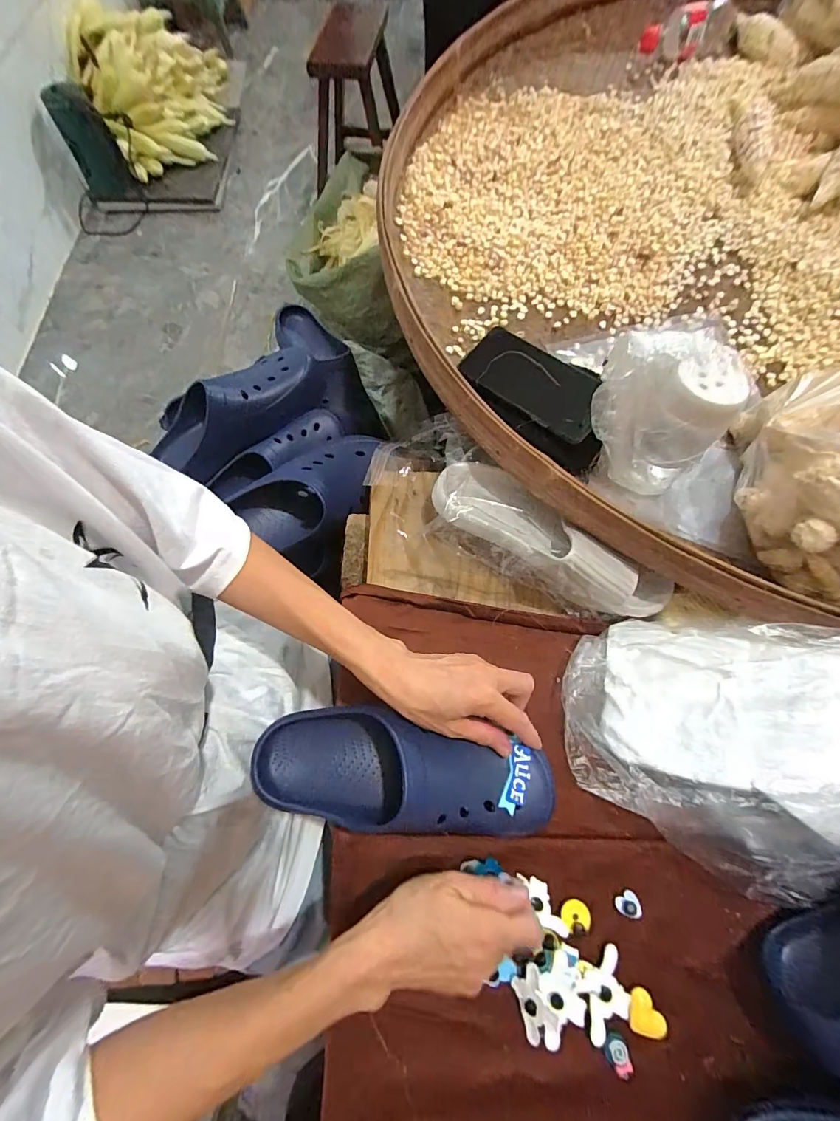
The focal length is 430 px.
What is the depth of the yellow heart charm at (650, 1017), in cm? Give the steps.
Edges: (631, 990), (663, 1040)
Real span ≈ 4.8 cm
Span in the image = √((663 - 631)² + (1040 - 990)²) = 59 px
Distance from the camera = focal length · real span / span in the image = 430 · 4.8 / 59 = 35.0 cm
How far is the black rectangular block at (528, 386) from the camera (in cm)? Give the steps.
Edges: (458, 365), (592, 431)
Real span ≈ 16.6 cm
Span in the image = √((592 - 458)² + (431 - 365)²) = 149 px
Distance from the camera = focal length · real span / span in the image = 430 · 16.6 / 149 = 47.9 cm
